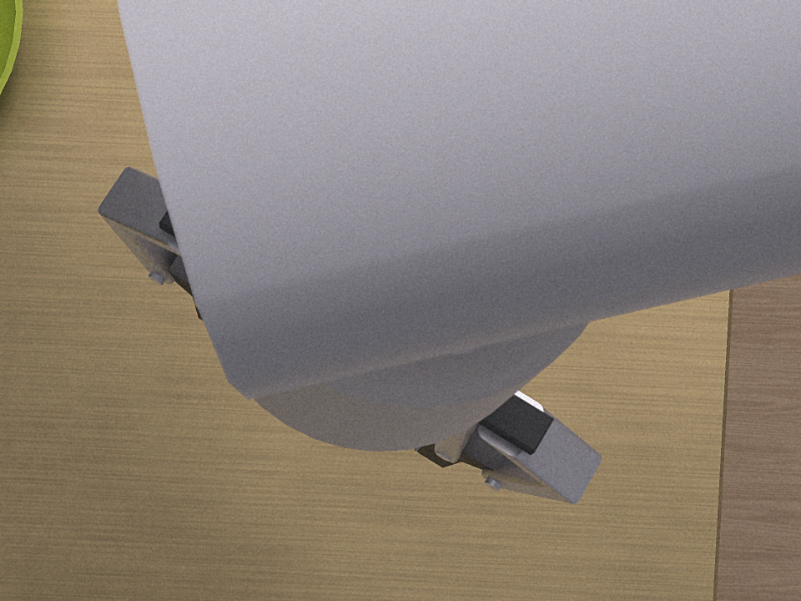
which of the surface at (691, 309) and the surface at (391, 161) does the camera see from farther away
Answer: For the surface at (691, 309) versus the surface at (391, 161), the deeper object is the surface at (691, 309).
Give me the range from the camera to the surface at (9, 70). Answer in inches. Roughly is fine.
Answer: The camera is separated from the surface at (9, 70) by 27 inches.
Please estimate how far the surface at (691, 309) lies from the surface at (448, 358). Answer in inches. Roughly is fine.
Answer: From the surface at (691, 309) to the surface at (448, 358) it is 18 inches.
